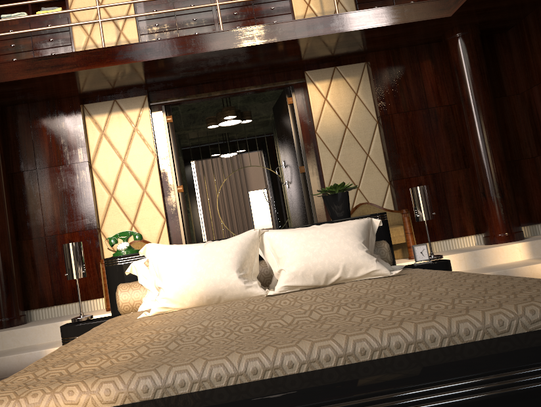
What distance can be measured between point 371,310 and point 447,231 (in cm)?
409

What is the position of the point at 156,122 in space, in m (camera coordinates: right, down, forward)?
(-1.08, -0.77, 5.48)

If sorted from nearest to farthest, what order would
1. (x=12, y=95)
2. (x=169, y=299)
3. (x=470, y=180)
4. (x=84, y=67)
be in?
1. (x=169, y=299)
2. (x=84, y=67)
3. (x=12, y=95)
4. (x=470, y=180)

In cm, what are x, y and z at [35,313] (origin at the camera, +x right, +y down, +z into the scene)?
(-205, 96, 505)

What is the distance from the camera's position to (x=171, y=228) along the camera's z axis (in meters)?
5.41

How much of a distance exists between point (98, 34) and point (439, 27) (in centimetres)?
309

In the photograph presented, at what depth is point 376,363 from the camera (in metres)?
1.14

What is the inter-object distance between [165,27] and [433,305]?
474 cm

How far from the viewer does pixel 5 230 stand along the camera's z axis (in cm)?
476

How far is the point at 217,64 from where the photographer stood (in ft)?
16.5

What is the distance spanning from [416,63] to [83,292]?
12.1ft

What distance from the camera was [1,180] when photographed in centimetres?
480

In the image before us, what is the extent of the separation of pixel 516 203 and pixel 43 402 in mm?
5105

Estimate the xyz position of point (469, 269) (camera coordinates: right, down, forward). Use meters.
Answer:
(1.57, 0.52, 4.69)

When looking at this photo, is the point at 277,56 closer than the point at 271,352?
No

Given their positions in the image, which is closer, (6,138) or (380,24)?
(380,24)

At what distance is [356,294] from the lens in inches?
74.6

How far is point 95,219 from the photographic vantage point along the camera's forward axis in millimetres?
5131

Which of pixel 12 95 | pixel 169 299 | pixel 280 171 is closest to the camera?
pixel 169 299

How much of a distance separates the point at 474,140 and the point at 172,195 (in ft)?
9.02

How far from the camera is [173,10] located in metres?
4.73

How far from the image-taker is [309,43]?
490 cm

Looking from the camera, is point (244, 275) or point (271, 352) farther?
point (244, 275)
